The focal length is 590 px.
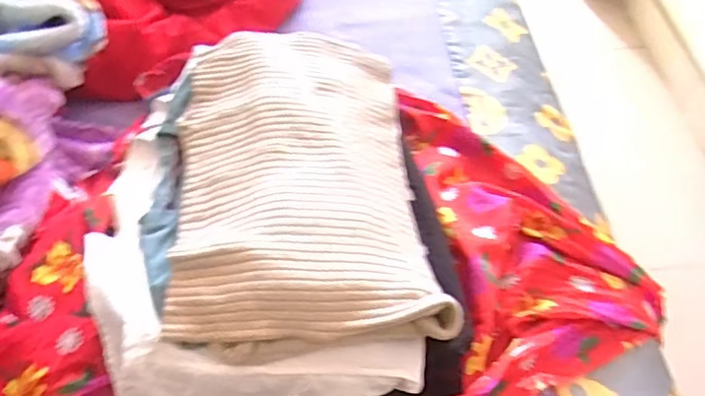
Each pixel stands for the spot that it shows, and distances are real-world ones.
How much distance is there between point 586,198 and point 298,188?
54.7 cm

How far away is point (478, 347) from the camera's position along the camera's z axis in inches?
28.21

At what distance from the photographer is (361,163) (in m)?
0.732

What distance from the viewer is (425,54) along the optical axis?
117.1cm

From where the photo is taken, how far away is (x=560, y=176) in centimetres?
97.3

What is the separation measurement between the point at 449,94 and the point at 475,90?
0.048m

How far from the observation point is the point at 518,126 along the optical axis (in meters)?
1.058

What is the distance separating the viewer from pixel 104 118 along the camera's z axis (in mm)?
1073

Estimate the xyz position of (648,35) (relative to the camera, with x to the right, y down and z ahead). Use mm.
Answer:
(989, -543, 2001)

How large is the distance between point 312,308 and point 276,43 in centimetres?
44.0

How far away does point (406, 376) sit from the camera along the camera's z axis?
0.606 m

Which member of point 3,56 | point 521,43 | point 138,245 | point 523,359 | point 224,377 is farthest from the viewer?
point 521,43

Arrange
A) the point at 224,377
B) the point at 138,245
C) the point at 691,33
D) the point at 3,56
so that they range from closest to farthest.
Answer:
the point at 224,377
the point at 138,245
the point at 3,56
the point at 691,33

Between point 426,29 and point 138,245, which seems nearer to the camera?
point 138,245

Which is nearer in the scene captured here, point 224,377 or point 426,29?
point 224,377

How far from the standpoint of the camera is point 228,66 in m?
0.827

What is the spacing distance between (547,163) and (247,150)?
20.89 inches

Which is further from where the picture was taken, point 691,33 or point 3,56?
point 691,33

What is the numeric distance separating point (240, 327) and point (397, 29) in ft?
2.780

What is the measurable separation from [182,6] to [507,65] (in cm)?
65.3

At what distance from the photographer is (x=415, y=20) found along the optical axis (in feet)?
4.081

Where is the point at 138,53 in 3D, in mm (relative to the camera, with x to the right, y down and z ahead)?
(-392, -265, 1073)

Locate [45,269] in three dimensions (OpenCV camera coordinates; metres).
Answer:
(-0.402, 0.094, 0.764)
